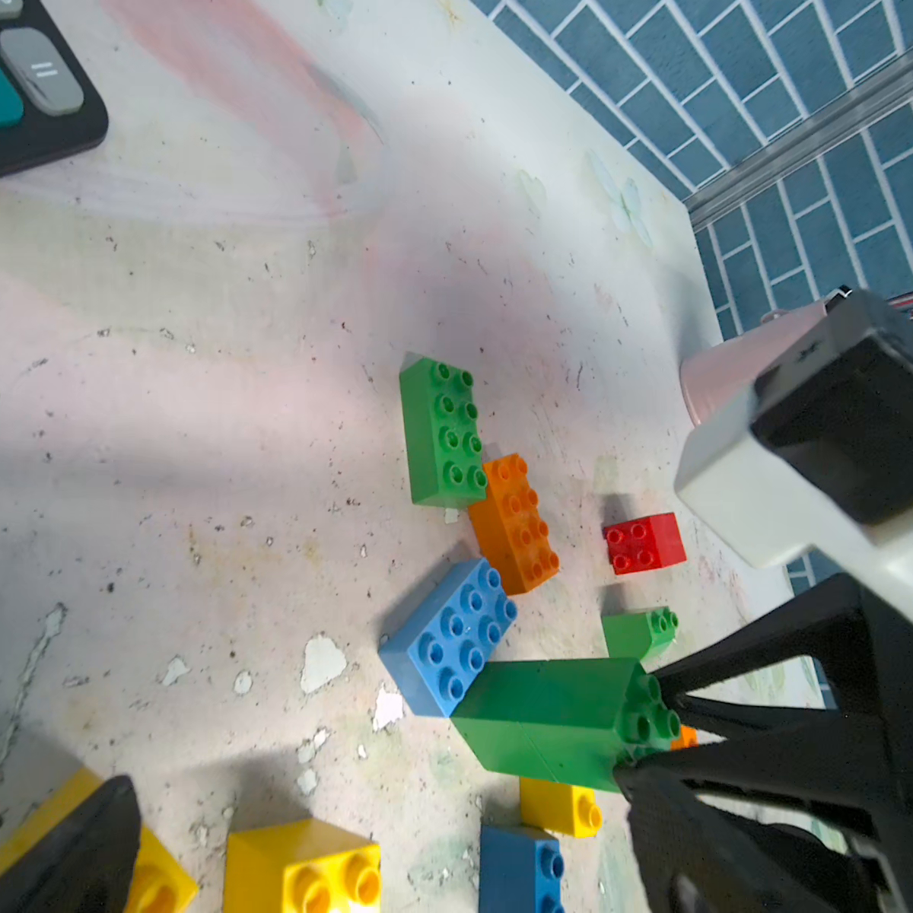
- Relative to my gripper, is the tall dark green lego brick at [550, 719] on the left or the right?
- Should be right.
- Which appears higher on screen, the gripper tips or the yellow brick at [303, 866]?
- In the photo, the gripper tips appear higher than the yellow brick at [303, 866].
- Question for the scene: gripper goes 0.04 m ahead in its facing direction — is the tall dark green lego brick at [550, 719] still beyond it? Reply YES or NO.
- YES.
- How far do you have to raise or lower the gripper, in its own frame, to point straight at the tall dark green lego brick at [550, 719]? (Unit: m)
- Shift 0.065 m down.
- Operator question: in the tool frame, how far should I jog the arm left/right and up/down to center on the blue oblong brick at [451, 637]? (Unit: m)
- It's 0.027 m right and 0.054 m down in the gripper's frame.
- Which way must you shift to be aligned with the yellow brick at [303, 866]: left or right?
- I'm going with left.
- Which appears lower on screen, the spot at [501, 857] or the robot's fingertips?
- The spot at [501, 857] is lower in the frame.
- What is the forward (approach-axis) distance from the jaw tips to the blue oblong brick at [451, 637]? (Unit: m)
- Close to 0.096 m.
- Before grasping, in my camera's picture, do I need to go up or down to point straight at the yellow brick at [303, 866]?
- Down, toward the yellow brick at [303, 866].
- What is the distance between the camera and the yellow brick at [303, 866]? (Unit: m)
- It's 0.134 m away.
